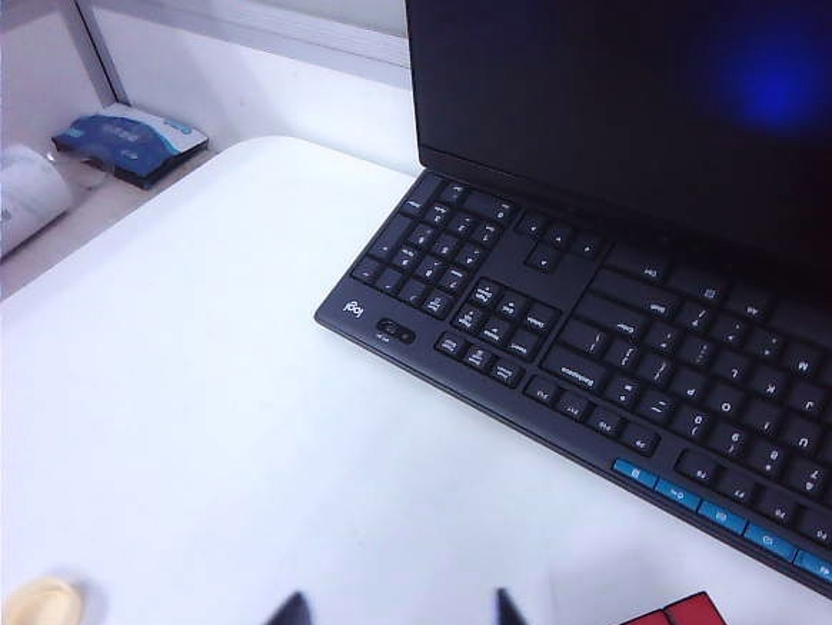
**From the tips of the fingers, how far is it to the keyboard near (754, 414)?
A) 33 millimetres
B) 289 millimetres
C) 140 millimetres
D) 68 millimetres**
B

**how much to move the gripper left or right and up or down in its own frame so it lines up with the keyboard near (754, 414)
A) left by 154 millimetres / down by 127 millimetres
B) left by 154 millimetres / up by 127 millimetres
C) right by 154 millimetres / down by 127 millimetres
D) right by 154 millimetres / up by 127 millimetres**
C

